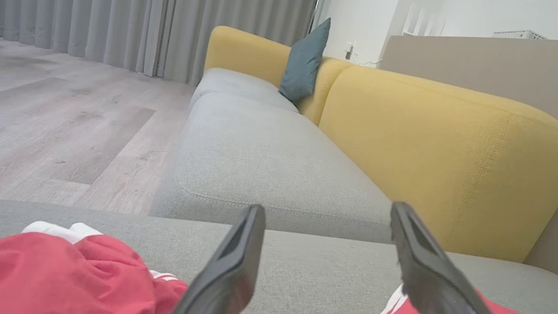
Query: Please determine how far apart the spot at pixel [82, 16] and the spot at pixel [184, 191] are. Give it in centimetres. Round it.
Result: Estimated: 339 centimetres.
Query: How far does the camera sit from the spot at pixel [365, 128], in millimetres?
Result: Depth: 1163 millimetres.
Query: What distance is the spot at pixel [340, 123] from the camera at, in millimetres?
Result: 1400 millimetres.
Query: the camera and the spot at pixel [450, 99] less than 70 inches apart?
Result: yep
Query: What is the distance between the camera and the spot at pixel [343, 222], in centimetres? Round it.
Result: Looks like 67 centimetres.
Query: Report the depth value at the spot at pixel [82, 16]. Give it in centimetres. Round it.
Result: That's 327 centimetres.
